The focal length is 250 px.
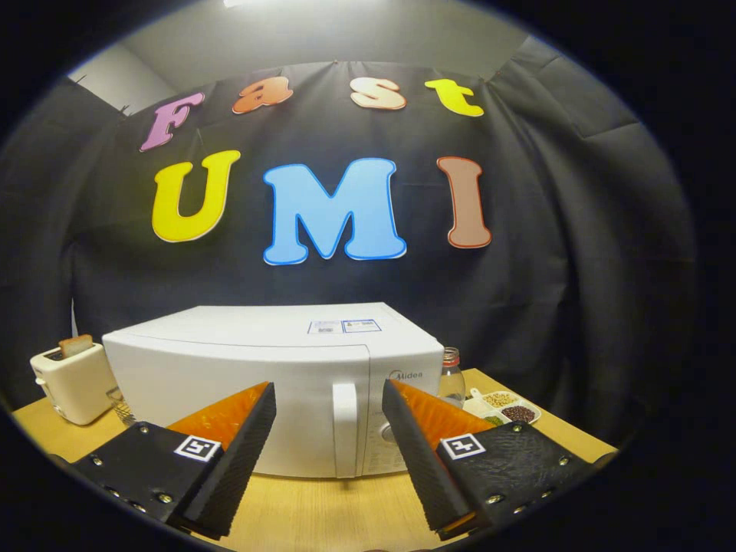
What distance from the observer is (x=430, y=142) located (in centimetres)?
61.5

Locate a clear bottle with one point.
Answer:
(451, 376)

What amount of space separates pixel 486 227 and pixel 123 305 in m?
1.116

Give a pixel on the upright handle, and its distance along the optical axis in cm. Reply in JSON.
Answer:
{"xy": [344, 429], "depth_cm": 17.6}

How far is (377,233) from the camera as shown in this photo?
1.901ft

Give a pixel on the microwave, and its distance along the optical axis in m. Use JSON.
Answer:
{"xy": [280, 380], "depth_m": 0.189}

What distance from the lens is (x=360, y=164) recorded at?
0.585 metres

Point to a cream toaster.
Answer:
[73,379]

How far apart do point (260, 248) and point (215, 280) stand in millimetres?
155

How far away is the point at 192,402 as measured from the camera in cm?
17.5

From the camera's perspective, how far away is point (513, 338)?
0.644 m

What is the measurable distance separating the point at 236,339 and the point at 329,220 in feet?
1.373

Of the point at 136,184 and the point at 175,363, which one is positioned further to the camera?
the point at 136,184

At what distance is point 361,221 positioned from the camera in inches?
22.70

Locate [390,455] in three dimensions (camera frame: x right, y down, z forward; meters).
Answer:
(0.034, 0.223, 0.207)

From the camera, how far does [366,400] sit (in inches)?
7.93

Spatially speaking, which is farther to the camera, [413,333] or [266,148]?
[266,148]

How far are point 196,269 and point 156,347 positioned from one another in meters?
0.456

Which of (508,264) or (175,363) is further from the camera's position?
(508,264)

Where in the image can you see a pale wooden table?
(310, 514)

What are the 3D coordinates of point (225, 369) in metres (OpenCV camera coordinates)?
(-0.123, 0.094, 0.181)

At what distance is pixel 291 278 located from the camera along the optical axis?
57.3 centimetres
